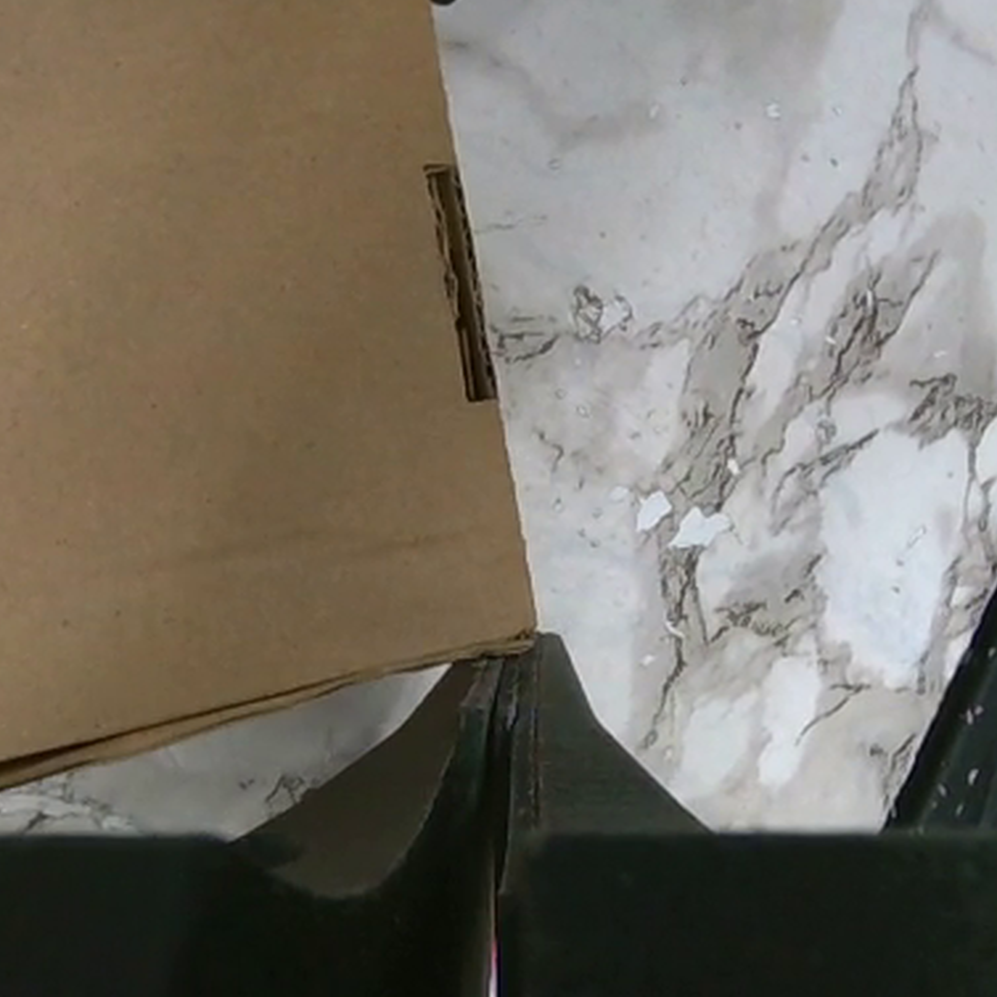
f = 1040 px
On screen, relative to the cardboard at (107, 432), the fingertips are lower.
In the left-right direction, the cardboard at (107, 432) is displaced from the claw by 0.043 m left.
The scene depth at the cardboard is 0.113 m.
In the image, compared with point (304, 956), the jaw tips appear higher.
